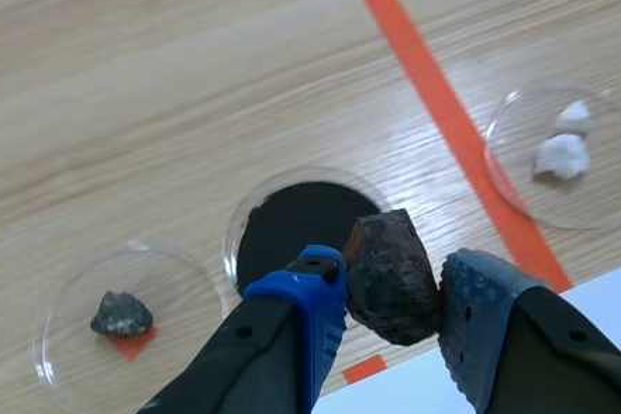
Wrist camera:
How much is the width of the small dark stone at (121,317)? I need it in centimetres. Reply in plain English.
Edge to edge, the small dark stone at (121,317) spans 2.5 cm.
Checking: how far is the small dark stone at (121,317) from my camera right now? I need it in centimetres. Reply in plain English.
The depth at the small dark stone at (121,317) is 25.8 cm.
